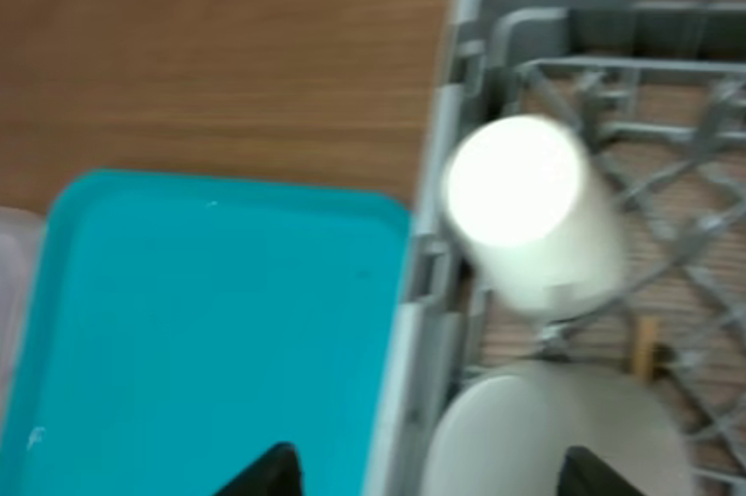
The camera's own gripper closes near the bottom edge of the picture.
the cup lateral position vs fingertips ... Right 38mm
the cup axial distance ahead of gripper ... 135mm
